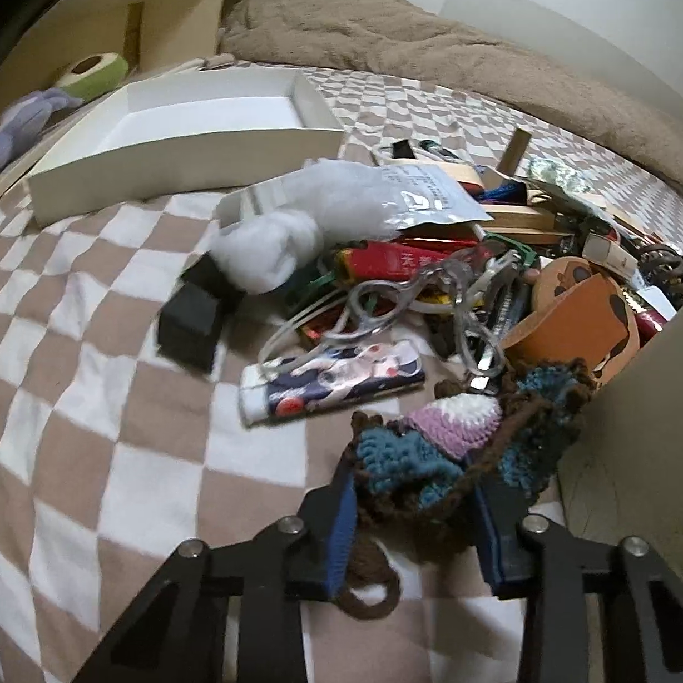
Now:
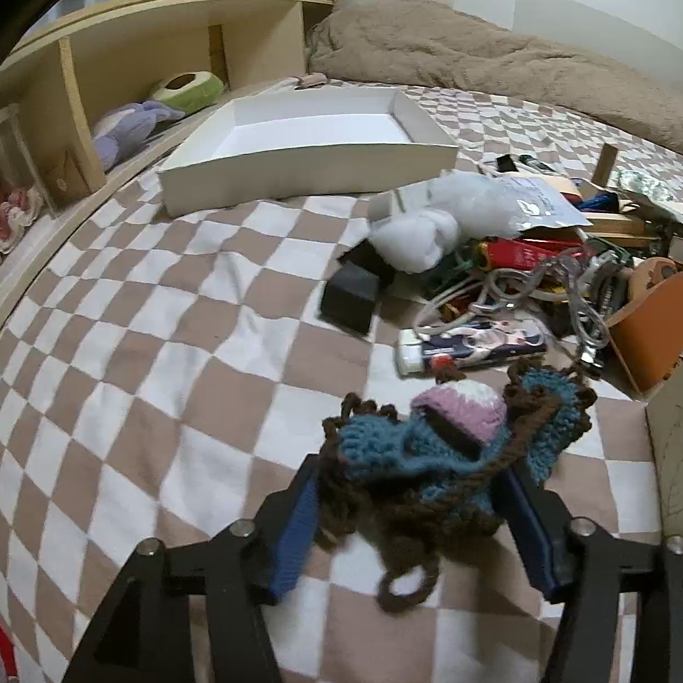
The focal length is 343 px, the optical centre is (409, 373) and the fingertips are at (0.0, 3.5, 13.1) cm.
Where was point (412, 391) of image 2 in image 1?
[257, 445]
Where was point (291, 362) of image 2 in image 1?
[129, 415]
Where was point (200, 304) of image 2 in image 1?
[47, 341]
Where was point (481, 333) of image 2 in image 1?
[342, 366]
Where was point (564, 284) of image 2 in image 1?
[451, 295]
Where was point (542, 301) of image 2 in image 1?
[424, 314]
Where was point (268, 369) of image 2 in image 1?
[107, 424]
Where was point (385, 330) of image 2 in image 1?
[232, 364]
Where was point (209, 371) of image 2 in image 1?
[51, 428]
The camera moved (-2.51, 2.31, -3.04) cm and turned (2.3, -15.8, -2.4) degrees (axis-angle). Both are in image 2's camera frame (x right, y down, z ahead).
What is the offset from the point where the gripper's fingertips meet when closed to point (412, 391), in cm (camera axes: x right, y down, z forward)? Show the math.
Match in image 1: (257, 445)
Lens distortion: too large to triangulate
Depth by eye ≈ 16.1 cm
Right of the camera = (x − centre x) × depth ÷ focal length = (412 − 409) × 16.1 ÷ 343 = 0.1 cm
Down from the camera = (y − centre y) × depth ÷ focal length = (391 − 373) × 16.1 ÷ 343 = 0.8 cm
From the fingertips = (right, down, depth) − fingertips = (0.1, 0.8, 16.1) − (0.0, 3.5, 13.1) = (0.1, -2.7, 3.0) cm
Between the fingers? no
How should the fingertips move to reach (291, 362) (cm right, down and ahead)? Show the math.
Match in image 1: (129, 415)
Lens distortion: too large to triangulate
Depth by eye ≈ 16.1 cm
Right of the camera ≈ -5.8 cm
Down from the camera ≈ -0.5 cm
From the fingertips = (right, down, depth) − fingertips = (-5.8, -0.5, 16.1) − (0.0, 3.5, 13.1) = (-5.8, -4.0, 3.0) cm
Between the fingers? no
